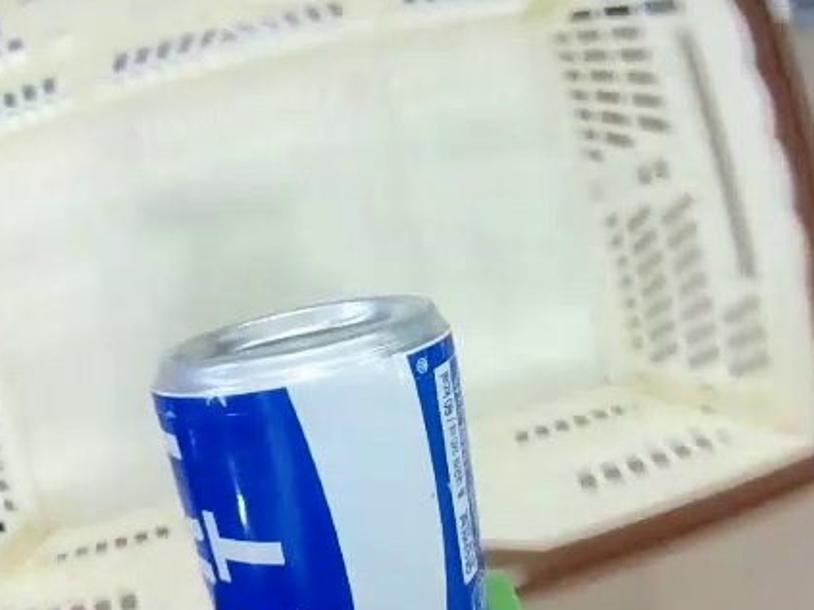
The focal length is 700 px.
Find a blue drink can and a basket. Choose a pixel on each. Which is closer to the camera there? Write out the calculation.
Blue drink can: at (314, 422), depth ≈ 9.7 cm
Basket: at (66, 149), depth ≈ 36.6 cm
Depths: 9.7 < 36.6
Closer to the camera: blue drink can
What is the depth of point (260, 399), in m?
0.096
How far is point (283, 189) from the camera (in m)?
0.380
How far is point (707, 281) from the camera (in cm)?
28.0
